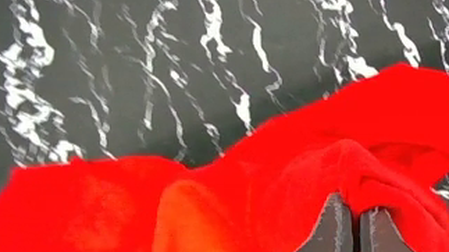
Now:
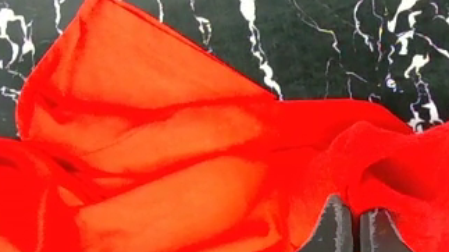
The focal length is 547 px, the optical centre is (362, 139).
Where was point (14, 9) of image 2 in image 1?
[71, 141]
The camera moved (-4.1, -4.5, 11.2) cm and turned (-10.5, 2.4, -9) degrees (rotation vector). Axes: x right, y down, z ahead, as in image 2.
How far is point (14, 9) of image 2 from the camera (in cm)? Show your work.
Same point in image 1: (71, 141)
Lens distortion: too large to triangulate
Estimated depth ≈ 41.7 cm
